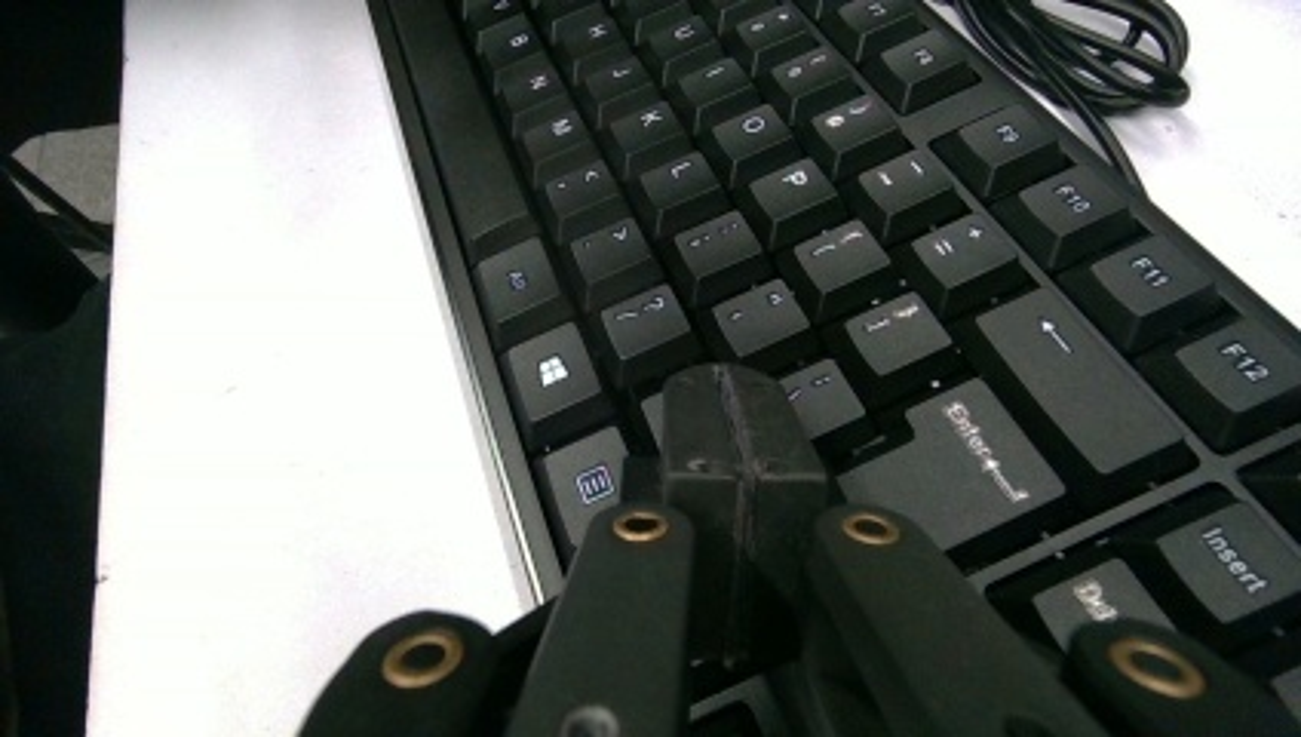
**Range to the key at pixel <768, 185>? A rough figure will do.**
14 cm

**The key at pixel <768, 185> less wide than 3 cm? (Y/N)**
Y

